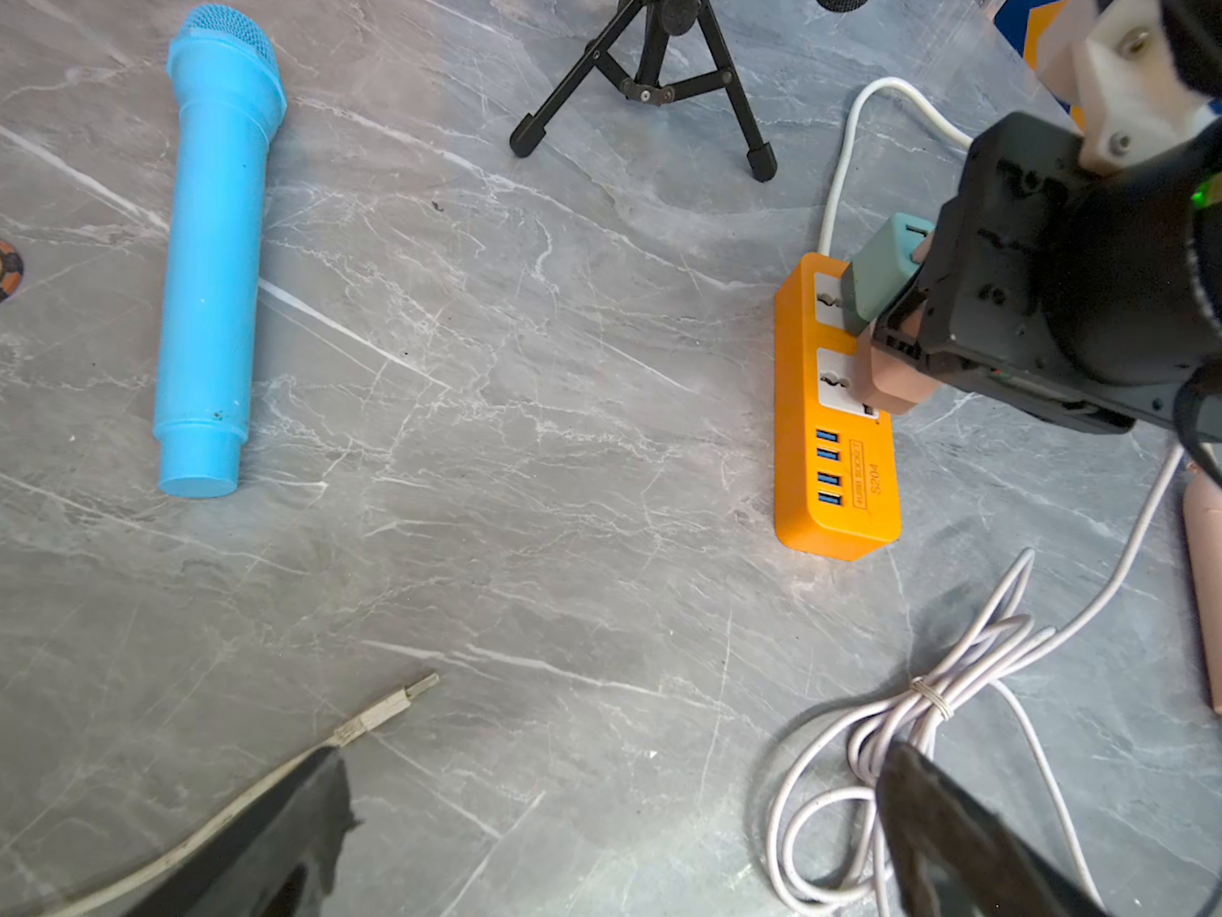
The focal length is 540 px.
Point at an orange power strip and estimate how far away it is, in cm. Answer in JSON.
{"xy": [836, 476], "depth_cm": 26.2}
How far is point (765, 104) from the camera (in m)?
0.411
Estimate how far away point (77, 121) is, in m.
0.278
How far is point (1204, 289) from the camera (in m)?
0.119
